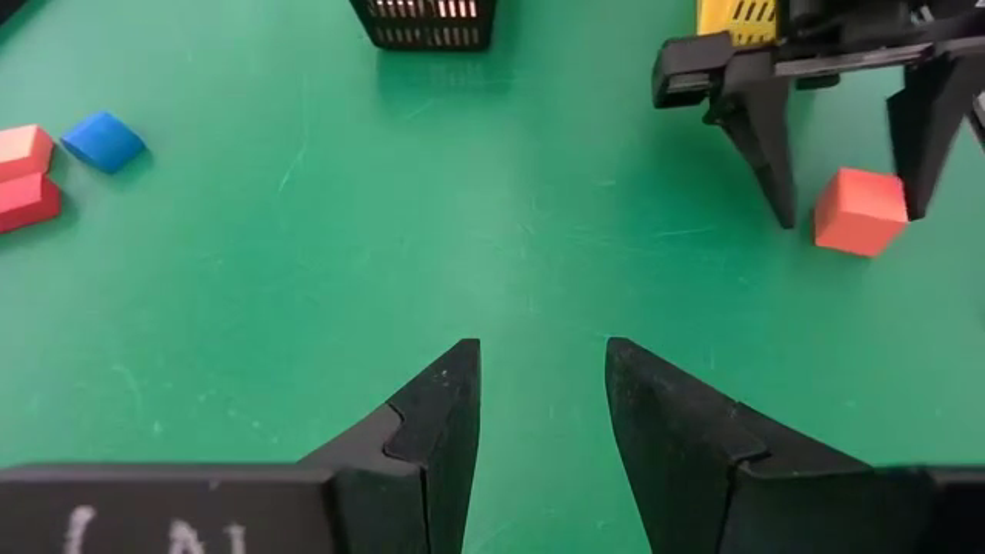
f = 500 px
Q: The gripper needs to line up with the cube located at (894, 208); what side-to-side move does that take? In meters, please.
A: right: 0.182 m
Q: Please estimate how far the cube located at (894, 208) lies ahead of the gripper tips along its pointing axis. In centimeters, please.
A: 14.0 cm
